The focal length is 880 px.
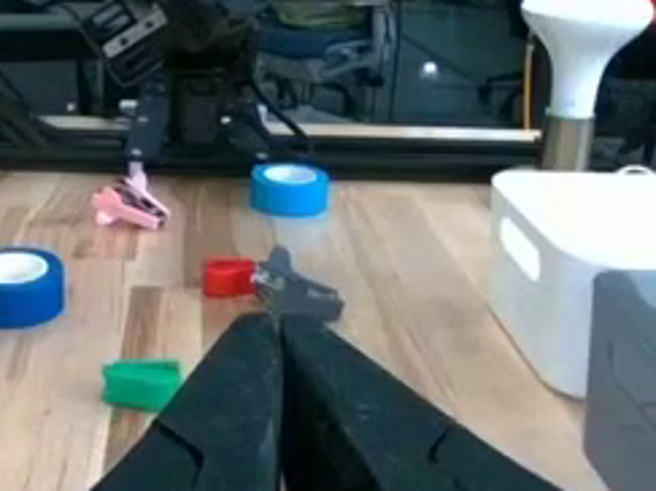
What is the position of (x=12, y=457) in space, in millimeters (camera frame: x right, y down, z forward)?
(-140, 94, 376)

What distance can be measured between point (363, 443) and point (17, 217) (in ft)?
1.991

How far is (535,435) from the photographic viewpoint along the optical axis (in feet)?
1.441

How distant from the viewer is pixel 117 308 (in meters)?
0.512

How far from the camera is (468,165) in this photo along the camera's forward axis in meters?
0.795

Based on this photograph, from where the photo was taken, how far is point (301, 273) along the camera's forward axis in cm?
58.5

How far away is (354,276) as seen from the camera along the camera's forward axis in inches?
23.21

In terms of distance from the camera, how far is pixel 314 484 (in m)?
0.085

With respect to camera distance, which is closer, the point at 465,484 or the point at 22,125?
the point at 465,484

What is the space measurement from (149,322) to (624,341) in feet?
0.835

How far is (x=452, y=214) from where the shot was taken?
28.20 inches

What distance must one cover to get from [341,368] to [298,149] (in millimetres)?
700

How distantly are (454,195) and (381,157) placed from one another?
77 mm

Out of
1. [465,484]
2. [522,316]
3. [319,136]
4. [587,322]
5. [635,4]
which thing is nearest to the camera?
[465,484]

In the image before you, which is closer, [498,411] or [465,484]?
[465,484]

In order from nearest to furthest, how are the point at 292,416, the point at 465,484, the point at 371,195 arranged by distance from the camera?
the point at 465,484 < the point at 292,416 < the point at 371,195

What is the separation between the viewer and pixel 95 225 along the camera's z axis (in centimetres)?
62.8

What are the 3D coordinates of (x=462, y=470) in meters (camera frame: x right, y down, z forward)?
(0.010, 0.017, 0.069)

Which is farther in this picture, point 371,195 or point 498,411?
point 371,195

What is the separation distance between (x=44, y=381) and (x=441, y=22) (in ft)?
10.424

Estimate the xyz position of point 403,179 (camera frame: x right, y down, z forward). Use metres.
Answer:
(0.064, -0.059, 0.785)

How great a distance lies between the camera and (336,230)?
2.157 feet

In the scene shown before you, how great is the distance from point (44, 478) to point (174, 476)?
1.087ft
